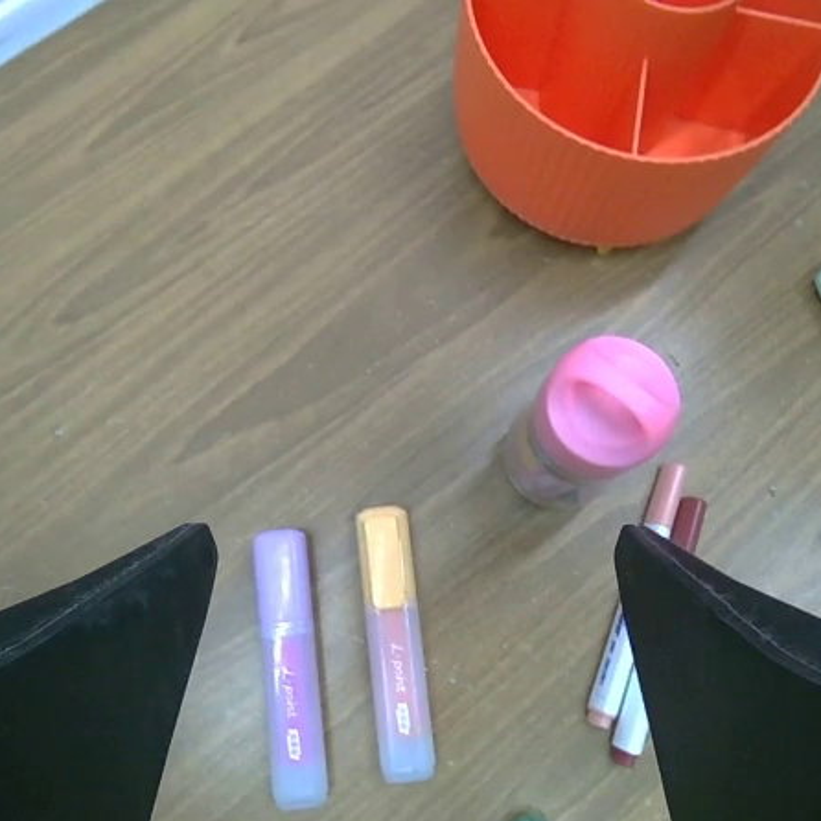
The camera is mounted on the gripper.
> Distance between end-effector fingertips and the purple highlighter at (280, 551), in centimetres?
Around 18.0 cm
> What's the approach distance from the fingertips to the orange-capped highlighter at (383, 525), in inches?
Around 3.9 in
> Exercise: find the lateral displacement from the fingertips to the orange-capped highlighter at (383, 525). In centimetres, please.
Left 2.0 cm
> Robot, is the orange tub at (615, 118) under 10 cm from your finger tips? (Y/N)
N
